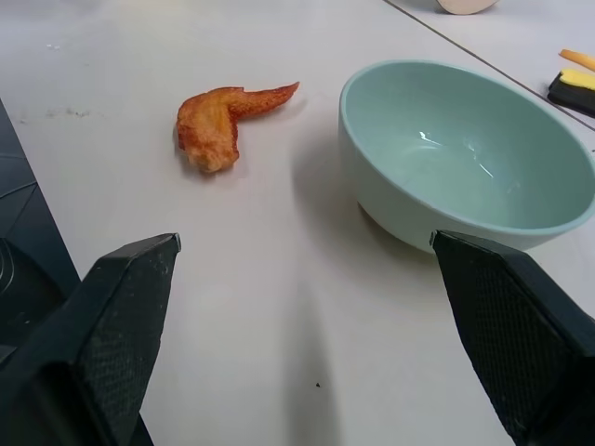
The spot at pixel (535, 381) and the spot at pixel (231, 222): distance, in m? That's roughly 0.159m.
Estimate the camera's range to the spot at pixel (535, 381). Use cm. That's 6.2cm.
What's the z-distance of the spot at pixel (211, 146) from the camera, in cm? The camera is 21.3cm from the spot at pixel (211, 146).
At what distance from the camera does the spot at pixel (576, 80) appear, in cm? Around 33.2cm.
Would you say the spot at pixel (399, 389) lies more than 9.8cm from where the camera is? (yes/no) yes
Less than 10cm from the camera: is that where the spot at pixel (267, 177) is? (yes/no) no
